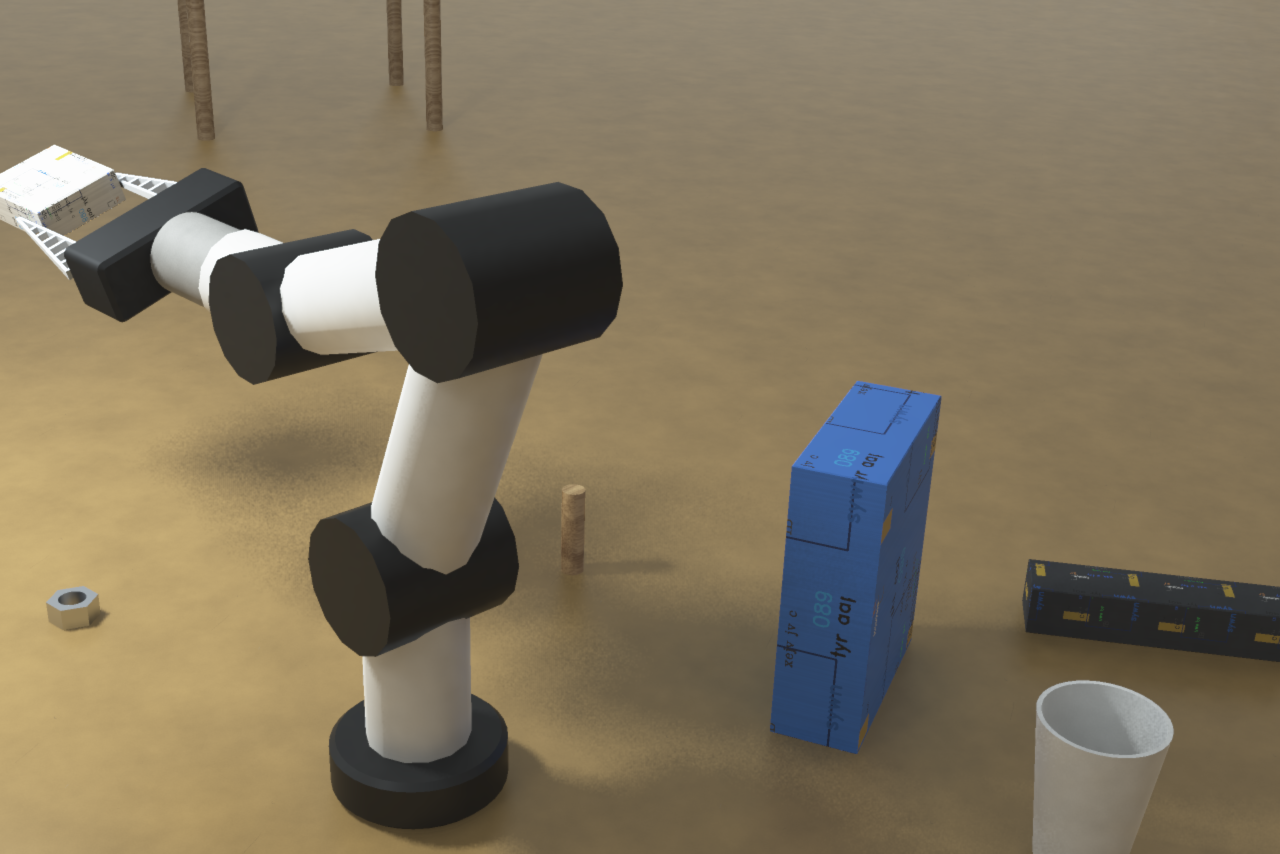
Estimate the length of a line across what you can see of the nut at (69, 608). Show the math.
Real size ≈ 3.7 cm
Edge pixels: (47, 612), (99, 604)
Size in pixels = √((99 − 47)² + (612 − 604)²) = 53 px
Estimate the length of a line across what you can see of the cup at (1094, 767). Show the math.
Real size ≈ 6.9 cm
Edge pixels: (1035, 766), (1159, 770)
Size in pixels = √((1159 − 1035)² + (770 − 766)²) = 124 px
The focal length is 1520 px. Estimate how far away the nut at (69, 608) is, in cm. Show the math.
Distance from the camera = focal length × real size / size in pixels = 1520 × 3.7 / 53 = 106.1 cm
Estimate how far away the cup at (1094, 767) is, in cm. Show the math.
Distance from the camera = focal length × real size / size in pixels = 1520 × 6.9 / 124 = 84.6 cm
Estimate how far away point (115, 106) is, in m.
2.692
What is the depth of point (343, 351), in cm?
94.7
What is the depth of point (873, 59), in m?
3.358
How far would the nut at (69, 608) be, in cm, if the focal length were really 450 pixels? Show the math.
Distance from the camera = focal length × real size / size in pixels = 450 × 3.7 / 53 = 31.4 cm
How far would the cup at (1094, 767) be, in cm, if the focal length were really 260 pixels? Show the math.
Distance from the camera = focal length × real size / size in pixels = 260 × 6.9 / 124 = 14.5 cm
